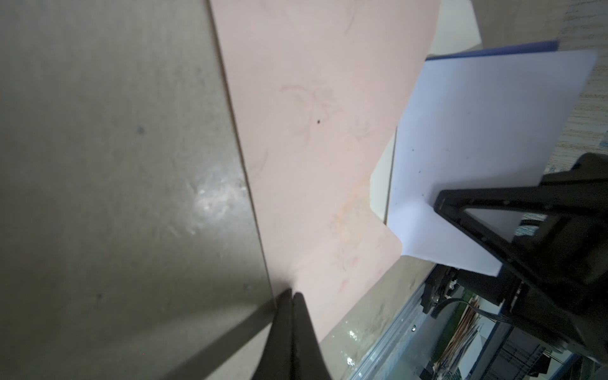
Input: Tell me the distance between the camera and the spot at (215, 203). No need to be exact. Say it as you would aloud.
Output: Six centimetres
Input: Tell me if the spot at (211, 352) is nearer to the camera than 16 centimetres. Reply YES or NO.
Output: YES
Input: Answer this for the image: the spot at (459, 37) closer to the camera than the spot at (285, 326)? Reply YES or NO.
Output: NO
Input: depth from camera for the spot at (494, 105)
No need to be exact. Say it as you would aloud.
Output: Eleven centimetres
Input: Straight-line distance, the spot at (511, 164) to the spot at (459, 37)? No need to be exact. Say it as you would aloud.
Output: Seven centimetres
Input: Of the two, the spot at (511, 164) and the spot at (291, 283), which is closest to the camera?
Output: The spot at (291, 283)
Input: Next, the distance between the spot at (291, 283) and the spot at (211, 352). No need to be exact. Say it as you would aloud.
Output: Four centimetres
